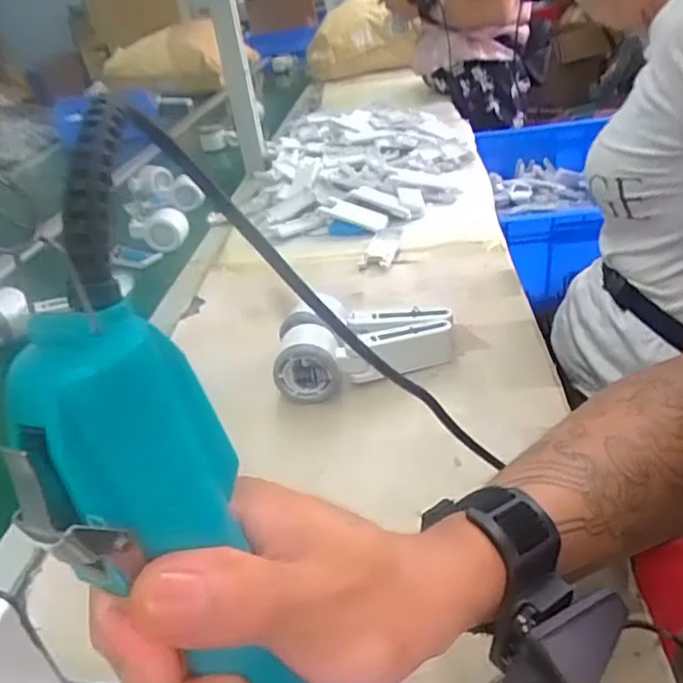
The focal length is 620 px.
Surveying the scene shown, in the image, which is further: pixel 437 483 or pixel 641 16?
pixel 641 16

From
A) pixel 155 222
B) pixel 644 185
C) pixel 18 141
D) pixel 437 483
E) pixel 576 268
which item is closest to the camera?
pixel 437 483

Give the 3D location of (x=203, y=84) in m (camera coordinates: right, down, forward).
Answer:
(-0.505, -0.940, 2.260)

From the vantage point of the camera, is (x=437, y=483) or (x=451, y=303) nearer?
(x=437, y=483)

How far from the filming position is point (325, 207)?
900mm

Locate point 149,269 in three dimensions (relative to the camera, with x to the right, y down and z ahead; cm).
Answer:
(-27.4, -10.3, 88.6)

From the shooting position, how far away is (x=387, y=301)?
27.78 inches

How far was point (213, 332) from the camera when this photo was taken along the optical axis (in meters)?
0.684

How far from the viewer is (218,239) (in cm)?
103.7

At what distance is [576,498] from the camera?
28.2 centimetres

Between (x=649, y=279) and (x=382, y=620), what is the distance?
0.561 meters

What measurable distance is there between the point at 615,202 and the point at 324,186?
466 millimetres

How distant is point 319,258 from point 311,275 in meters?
0.047

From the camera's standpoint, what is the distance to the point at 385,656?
19.4 cm

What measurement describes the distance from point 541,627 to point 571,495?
66mm

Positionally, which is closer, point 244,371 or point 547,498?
point 547,498

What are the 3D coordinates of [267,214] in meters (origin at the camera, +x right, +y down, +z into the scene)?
(-0.113, -0.194, 0.944)

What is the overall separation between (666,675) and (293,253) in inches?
25.65

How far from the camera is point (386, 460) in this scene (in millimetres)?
500

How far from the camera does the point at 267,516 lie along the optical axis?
202 mm

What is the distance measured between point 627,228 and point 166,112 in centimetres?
186.5

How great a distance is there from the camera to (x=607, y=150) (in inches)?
24.41

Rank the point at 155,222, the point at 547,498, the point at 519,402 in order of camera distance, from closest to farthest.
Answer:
the point at 547,498
the point at 519,402
the point at 155,222
